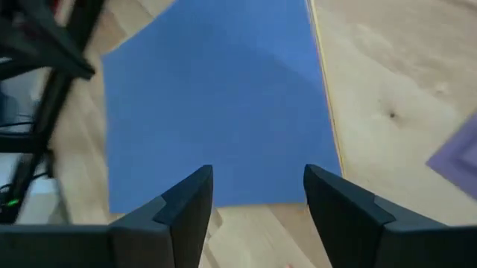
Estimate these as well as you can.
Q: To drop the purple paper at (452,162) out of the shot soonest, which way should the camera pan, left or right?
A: Left.
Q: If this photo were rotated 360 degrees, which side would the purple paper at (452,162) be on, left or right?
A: Right.
